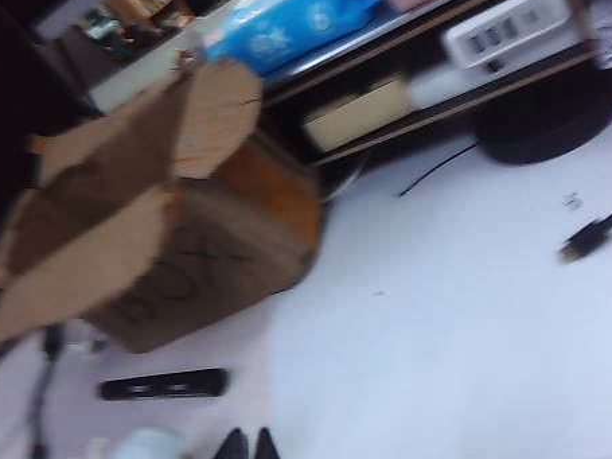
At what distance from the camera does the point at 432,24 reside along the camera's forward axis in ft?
1.33

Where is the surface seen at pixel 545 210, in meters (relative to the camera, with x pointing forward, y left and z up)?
(0.364, -0.143, 0.011)

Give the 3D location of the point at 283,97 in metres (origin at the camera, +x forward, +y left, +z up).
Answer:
(0.478, 0.018, 0.104)

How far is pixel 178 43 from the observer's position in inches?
30.03

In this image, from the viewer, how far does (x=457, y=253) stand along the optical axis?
15.04 inches

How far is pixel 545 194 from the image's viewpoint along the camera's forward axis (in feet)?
1.23

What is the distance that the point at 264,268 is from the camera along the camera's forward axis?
452 millimetres

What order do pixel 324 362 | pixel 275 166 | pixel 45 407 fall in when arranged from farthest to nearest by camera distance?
pixel 45 407 > pixel 275 166 > pixel 324 362

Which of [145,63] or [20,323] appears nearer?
[20,323]

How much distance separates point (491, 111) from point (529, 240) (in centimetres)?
13.5

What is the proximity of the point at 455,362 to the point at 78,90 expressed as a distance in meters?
0.50

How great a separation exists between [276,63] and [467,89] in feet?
0.50

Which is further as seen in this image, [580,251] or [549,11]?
[549,11]

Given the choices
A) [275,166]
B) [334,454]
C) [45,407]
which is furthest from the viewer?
[45,407]

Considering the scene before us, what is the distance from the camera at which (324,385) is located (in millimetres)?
364

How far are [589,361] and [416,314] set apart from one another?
4.26 inches

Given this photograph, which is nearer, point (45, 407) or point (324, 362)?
point (324, 362)

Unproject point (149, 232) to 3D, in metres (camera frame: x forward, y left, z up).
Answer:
(0.366, 0.093, -0.001)

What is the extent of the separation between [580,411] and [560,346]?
3.6cm

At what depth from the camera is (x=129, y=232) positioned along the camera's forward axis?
0.38 meters

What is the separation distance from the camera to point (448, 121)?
0.53 metres

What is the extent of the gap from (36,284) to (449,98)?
323 mm

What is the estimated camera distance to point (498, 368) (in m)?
0.30
